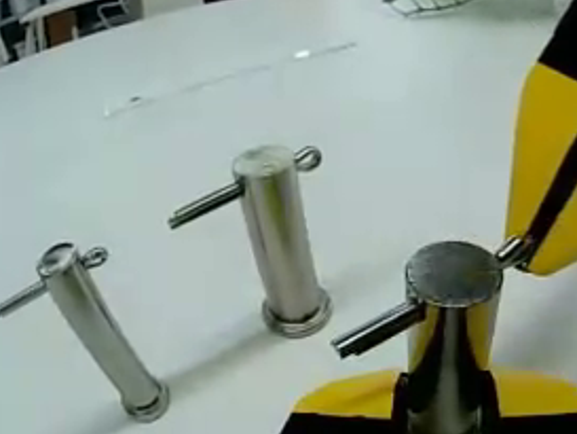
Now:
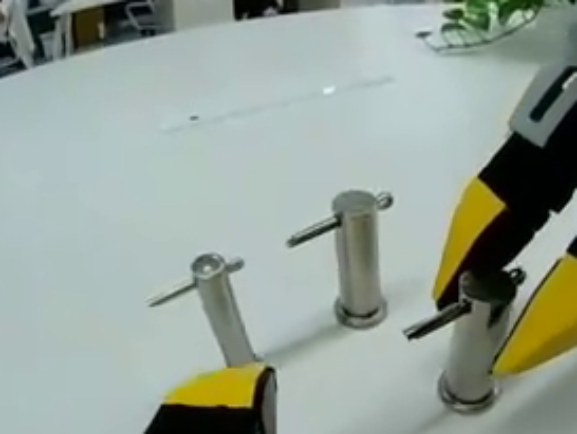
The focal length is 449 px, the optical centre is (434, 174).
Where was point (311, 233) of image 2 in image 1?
[204, 207]
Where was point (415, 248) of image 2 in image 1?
[372, 226]
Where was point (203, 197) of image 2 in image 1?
[130, 183]
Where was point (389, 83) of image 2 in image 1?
[352, 48]
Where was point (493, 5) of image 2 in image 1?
out of view
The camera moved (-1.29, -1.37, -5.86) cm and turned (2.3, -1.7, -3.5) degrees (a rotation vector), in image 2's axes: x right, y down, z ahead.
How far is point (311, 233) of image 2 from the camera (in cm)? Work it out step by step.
Match in image 1: (204, 207)
Lens distortion: too large to triangulate
Depth by eye: about 17.2 cm
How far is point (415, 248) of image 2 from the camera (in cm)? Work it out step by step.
Match in image 1: (372, 226)
Lens distortion: small
With the camera's turn undone = (372, 226) rotated by (-2.3, 1.7, 3.5) degrees = (382, 241)
Shift in x = 382 - 415 = -33 px
Pixels from centre = 382 - 434 = -52 px
Depth = (focal length * move right - pixels from centre * move ahead) / shift = (449 * (-1.29) - (-52) * (-5.86)) / (-33) = (-579.21 - 304.72) / (-33) = -883.93 / (-33) = 26.8 cm
